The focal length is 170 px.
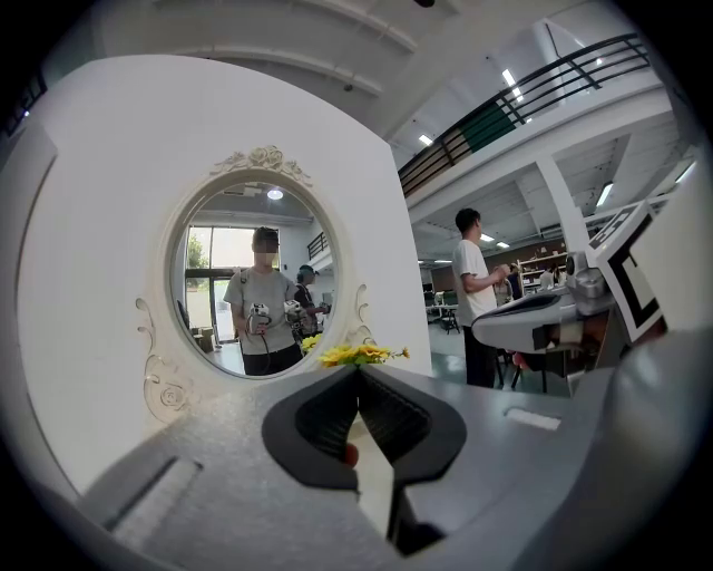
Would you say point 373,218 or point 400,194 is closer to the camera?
point 373,218

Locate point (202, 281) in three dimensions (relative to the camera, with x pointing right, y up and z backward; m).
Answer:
(-0.381, 0.006, -0.334)

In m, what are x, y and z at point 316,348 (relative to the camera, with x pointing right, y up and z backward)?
(-0.108, -0.181, -0.449)

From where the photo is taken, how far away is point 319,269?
503 mm

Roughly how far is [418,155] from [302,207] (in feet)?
12.130

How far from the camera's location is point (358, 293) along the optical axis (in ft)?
1.704

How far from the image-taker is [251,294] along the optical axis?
1.312 ft

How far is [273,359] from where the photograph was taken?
0.395 m

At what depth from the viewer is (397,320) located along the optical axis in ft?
2.067

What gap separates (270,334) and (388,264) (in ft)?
1.562

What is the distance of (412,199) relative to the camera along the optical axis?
2.917m

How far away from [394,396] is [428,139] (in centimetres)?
581.7

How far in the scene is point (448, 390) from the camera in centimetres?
6.5

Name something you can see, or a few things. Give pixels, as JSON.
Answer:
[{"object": "mirror crest", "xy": [265, 160]}]

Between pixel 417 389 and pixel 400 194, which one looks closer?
pixel 417 389

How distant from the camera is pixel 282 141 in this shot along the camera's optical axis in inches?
17.44

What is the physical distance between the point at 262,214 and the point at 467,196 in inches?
114.29
